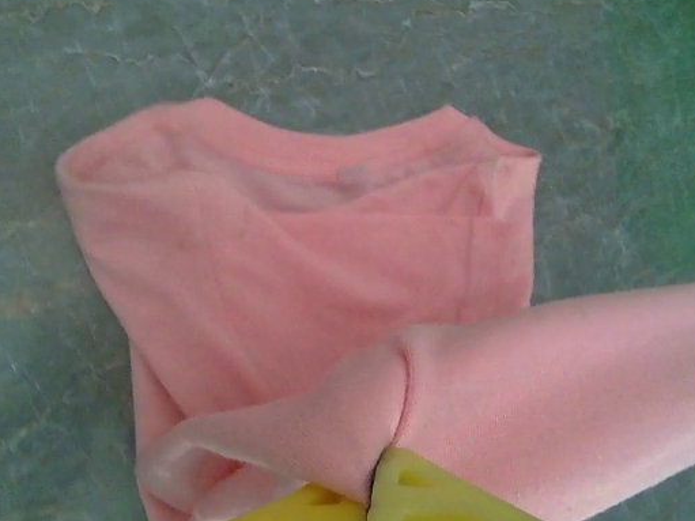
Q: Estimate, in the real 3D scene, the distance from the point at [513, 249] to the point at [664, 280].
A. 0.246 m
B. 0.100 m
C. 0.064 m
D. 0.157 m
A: D
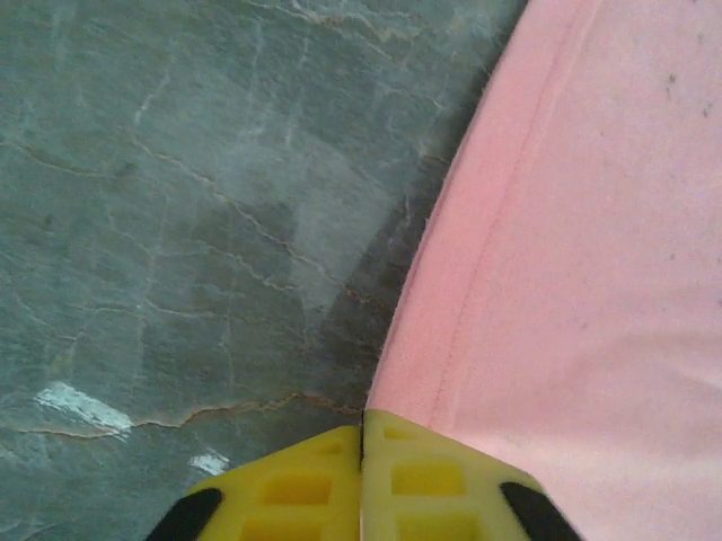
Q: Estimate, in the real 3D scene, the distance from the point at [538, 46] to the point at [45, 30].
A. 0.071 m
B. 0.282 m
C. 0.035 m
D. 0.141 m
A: D
